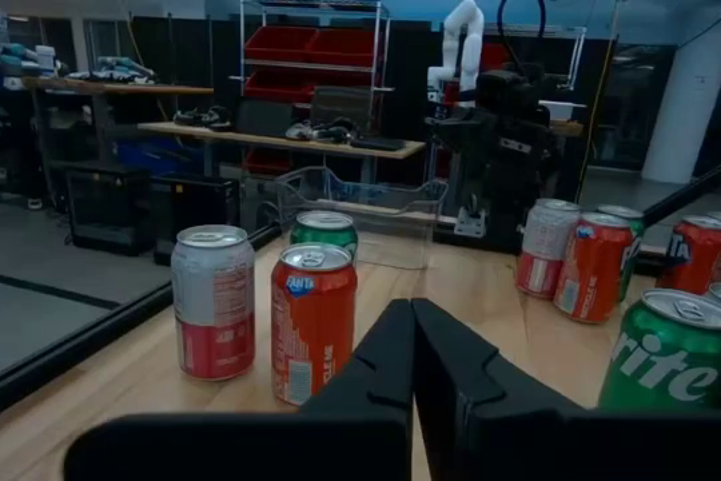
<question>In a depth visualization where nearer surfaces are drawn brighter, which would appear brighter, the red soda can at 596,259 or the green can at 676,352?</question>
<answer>the green can</answer>
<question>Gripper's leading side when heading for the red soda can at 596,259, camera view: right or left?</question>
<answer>right</answer>
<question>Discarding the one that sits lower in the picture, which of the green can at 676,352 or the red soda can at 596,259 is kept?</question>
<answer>the red soda can</answer>
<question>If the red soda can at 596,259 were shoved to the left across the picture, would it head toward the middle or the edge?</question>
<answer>the middle</answer>
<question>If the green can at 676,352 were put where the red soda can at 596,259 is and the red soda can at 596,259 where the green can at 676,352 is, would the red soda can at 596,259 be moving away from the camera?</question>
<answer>no</answer>
